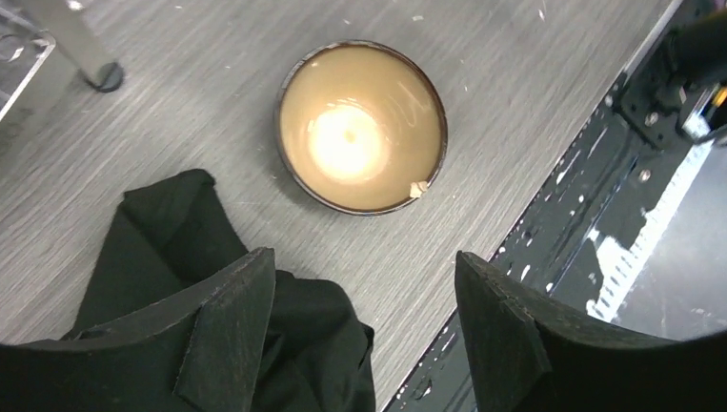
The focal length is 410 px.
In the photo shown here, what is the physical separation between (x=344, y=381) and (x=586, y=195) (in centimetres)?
27.8

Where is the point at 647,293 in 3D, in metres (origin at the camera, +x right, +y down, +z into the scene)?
(0.266, 0.082, 0.377)

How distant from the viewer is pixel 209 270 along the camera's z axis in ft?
0.848

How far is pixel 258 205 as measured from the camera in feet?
0.965

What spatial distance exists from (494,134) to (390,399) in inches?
9.03

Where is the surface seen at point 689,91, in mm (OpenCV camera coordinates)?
(321, -113, 396)

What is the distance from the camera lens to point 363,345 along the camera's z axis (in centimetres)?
23.9

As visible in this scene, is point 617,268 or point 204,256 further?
point 617,268

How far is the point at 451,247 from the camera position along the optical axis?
33.1 cm

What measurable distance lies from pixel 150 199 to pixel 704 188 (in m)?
0.499

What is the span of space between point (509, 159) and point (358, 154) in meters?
0.137

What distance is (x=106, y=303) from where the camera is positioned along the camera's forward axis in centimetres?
22.1

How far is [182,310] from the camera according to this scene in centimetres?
8.8

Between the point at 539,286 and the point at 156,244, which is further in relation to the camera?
the point at 539,286

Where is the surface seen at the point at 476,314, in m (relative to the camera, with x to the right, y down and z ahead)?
(0.032, 0.031, 0.116)

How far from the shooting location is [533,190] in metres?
0.355

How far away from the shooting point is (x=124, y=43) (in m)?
0.280

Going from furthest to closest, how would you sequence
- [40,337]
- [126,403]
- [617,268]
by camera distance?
[617,268], [40,337], [126,403]

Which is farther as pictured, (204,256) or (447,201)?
(447,201)

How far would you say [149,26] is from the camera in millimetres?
285

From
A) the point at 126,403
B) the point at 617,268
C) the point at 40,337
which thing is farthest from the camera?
the point at 617,268

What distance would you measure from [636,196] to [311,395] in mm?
350

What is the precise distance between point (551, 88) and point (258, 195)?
0.900ft
